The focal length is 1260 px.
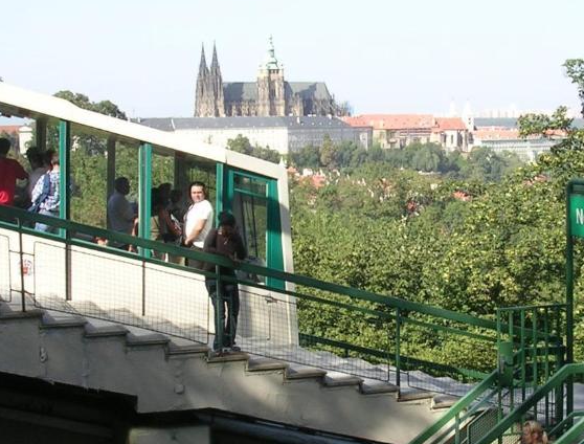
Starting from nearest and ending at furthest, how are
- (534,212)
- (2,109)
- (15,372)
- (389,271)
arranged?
(15,372)
(2,109)
(534,212)
(389,271)

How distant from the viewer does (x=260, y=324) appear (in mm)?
12635

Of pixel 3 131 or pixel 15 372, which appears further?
pixel 3 131

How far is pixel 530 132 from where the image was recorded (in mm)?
29528

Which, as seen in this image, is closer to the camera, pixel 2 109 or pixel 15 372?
pixel 15 372

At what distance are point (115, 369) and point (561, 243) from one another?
17.3 m

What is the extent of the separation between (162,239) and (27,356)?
11.7 ft

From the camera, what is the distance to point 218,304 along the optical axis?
11428 mm

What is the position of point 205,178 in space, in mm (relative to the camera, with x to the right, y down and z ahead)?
(-965, -486, 14148)

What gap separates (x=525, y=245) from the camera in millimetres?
27973

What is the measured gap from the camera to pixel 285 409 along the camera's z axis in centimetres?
1153

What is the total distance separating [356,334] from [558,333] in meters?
17.4

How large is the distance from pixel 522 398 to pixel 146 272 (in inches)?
150

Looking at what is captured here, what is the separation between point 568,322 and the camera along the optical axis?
36.1ft

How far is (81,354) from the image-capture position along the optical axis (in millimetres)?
10875

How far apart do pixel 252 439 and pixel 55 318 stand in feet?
8.61

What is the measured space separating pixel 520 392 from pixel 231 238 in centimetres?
309

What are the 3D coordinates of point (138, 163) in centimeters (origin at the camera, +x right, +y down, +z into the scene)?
(-167, -63, 1382)

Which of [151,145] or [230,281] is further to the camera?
[151,145]

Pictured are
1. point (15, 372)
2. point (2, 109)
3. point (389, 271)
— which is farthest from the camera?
point (389, 271)

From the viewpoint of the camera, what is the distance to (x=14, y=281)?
11.9 meters

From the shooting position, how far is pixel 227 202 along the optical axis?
558 inches

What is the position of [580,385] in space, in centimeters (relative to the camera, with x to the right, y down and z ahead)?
(323, 184, 1392)
